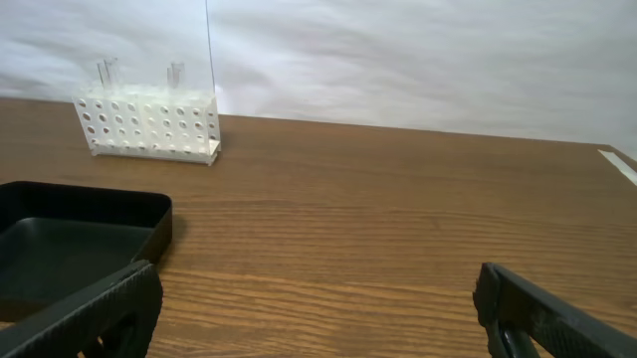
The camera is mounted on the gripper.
Is the tray at column 69, row 248 leftwards compared to the claw?
[A] No
[B] Yes
[B]

What is the Euclidean distance from the gripper fingertips to the rack at column 149, row 121?
[A] 42.4 centimeters
[B] 272.9 centimeters
[C] 78.9 centimeters
[D] 146.7 centimeters
[A]

how far ahead along the gripper direction is the tray at column 69, row 248
[A] 10.1 centimeters
[B] 17.3 centimeters
[C] 5.9 centimeters
[D] 29.5 centimeters
[B]

